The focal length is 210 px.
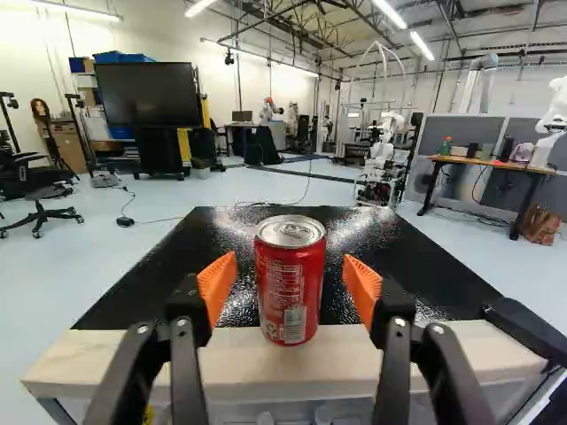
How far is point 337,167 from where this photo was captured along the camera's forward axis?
545.9 centimetres

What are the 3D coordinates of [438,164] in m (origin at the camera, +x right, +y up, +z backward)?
(1.790, 0.721, -2.560)

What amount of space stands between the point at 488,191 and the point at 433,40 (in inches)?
261.82

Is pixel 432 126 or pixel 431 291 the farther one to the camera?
pixel 432 126

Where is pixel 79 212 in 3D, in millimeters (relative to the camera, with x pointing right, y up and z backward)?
(-2524, 127, -2469)

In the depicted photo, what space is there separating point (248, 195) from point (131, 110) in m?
2.338

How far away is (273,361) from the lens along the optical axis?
0.175 metres

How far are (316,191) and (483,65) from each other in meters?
2.629

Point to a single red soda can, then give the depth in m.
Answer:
(291, 282), 0.160 m

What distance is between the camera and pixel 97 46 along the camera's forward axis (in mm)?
4109

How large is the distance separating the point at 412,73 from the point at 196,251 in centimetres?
905.0

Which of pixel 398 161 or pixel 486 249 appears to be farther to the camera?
pixel 398 161

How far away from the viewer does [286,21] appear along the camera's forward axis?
19.459ft

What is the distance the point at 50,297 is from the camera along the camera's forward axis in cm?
122.4

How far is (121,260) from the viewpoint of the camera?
5.272 ft

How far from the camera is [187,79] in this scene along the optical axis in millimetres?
3078

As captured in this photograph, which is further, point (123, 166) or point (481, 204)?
point (123, 166)

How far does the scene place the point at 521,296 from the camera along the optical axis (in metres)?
1.372
